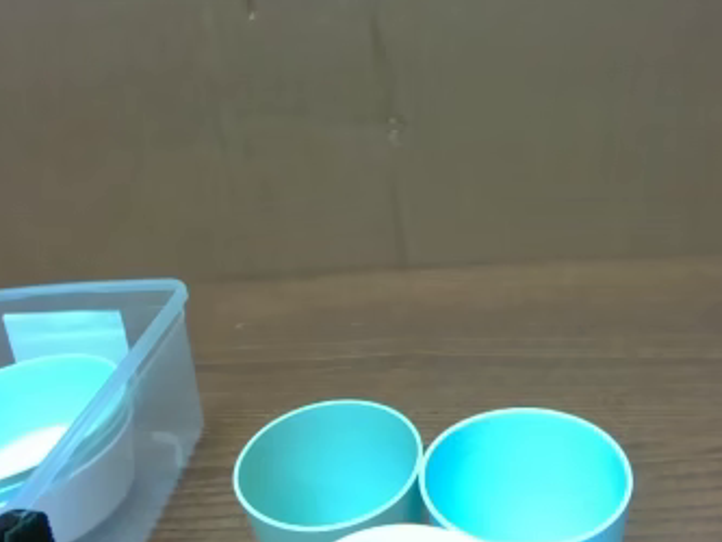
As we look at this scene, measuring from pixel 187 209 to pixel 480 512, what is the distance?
0.45 m

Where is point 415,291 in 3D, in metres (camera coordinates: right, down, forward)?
(0.047, 0.018, 0.600)

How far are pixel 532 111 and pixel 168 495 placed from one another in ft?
1.27

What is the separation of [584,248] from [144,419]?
1.298 feet

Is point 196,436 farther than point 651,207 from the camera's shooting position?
No

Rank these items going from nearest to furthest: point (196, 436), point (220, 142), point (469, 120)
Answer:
point (196, 436) → point (469, 120) → point (220, 142)

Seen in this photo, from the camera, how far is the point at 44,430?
0.43 m

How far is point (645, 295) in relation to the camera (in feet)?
1.75

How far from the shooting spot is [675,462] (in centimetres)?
36.3

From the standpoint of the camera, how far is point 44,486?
0.27 metres

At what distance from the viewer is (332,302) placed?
600 mm

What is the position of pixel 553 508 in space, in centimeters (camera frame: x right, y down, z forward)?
(8.0, 9.8, 28.6)

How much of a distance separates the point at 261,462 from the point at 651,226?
422 mm

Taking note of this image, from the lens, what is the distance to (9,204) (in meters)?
0.69

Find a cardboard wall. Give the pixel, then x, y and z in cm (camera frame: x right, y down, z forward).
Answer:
(387,83), at (2.1, -15.1, 57.1)

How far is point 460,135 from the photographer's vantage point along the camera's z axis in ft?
1.90

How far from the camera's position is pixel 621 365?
1.484 ft

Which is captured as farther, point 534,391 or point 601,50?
point 601,50
